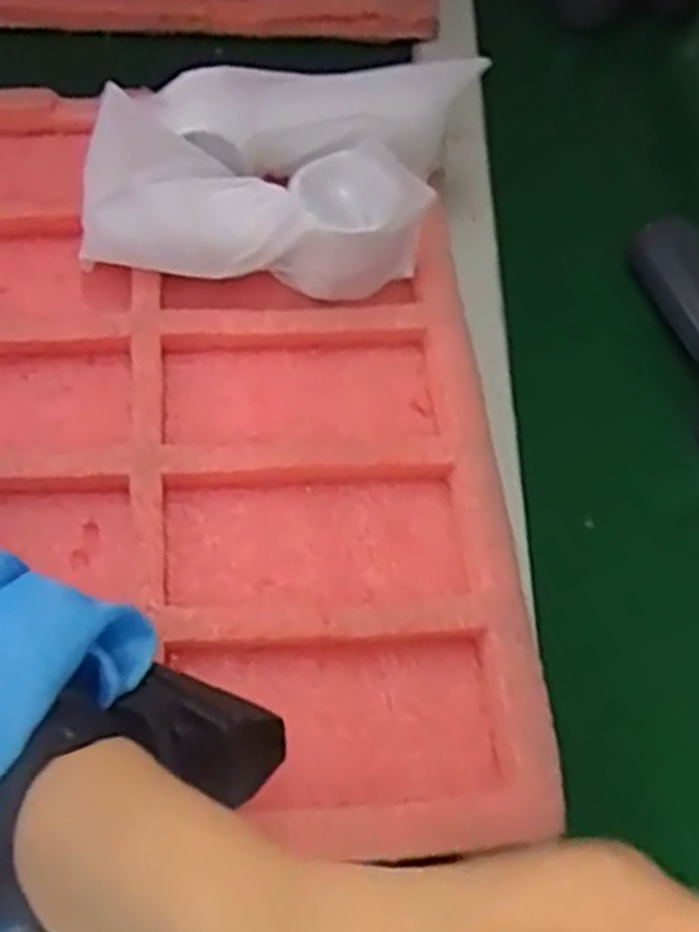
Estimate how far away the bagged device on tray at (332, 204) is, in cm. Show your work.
Edge pixels: (83, 166), (437, 166)
Actual size: about 19.1 cm
Apparent size = 437 - 83 = 354 px
Focal length: about 960 px
Depth = focal length * actual size / apparent size = 960 * 19.1 / 354 = 51.8 cm
